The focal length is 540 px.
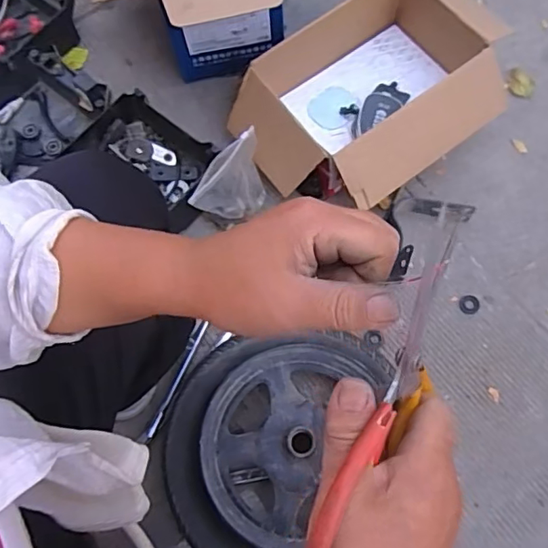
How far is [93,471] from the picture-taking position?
40.6 cm

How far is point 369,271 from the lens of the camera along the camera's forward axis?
0.870ft

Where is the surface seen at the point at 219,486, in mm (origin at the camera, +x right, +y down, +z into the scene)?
(-71, 277, 698)

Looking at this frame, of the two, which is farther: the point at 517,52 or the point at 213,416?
the point at 517,52

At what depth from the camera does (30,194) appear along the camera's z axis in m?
0.334

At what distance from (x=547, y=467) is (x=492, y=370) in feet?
0.488

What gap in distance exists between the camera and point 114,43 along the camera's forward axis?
105.2 centimetres

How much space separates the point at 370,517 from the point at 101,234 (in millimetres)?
209

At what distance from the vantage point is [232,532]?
2.215 ft

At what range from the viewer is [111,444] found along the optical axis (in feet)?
1.591

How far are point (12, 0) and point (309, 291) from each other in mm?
1099

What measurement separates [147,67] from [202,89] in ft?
0.413

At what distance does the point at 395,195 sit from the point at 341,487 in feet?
2.364

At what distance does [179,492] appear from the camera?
2.314 ft

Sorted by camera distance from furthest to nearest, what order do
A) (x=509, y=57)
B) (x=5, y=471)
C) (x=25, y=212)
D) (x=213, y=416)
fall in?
1. (x=509, y=57)
2. (x=213, y=416)
3. (x=25, y=212)
4. (x=5, y=471)

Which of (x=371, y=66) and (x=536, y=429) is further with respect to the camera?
(x=371, y=66)

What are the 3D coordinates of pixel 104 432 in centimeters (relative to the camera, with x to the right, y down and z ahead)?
(-14.9, 14.0, 47.7)

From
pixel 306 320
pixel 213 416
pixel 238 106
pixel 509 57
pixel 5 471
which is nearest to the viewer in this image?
pixel 306 320

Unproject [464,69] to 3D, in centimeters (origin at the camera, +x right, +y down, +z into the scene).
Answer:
(29.3, -31.4, 82.7)

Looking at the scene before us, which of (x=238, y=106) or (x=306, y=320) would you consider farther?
(x=238, y=106)

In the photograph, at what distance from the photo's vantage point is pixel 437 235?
0.866 metres

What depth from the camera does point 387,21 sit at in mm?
942

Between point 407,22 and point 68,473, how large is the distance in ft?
2.936
